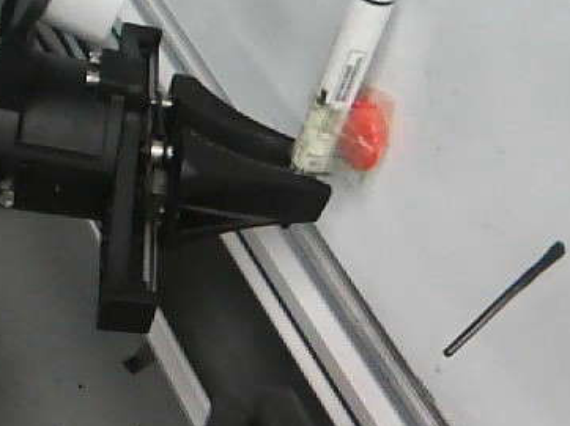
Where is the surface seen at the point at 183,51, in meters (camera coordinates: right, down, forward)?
(-0.060, -0.095, 0.454)

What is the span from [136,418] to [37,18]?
41.15 inches

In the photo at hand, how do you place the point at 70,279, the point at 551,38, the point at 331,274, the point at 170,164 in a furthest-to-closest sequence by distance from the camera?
1. the point at 70,279
2. the point at 331,274
3. the point at 170,164
4. the point at 551,38

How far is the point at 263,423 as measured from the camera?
98 mm

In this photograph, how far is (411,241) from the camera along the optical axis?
314 mm

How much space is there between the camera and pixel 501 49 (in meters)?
0.24

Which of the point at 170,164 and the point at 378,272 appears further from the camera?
the point at 378,272

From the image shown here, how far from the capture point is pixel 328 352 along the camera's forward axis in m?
0.41

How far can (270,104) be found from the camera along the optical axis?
1.266 feet

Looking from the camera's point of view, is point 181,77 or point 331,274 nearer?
point 181,77

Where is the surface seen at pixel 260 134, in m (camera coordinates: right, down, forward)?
(-0.010, -0.032, 0.316)

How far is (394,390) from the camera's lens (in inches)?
14.12

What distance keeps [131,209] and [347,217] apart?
0.400ft

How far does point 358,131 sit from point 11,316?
109.5 centimetres

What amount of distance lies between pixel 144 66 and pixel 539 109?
0.462ft

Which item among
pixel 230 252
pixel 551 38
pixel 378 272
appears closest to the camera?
pixel 551 38

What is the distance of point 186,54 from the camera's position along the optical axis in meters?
0.45

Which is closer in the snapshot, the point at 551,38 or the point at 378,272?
the point at 551,38

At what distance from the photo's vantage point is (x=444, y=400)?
1.086 feet

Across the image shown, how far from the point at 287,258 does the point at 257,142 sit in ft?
0.44

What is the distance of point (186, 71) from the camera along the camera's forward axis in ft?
1.53

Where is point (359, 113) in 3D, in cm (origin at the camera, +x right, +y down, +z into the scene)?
(2.9, -3.8, 29.9)

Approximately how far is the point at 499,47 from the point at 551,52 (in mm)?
20
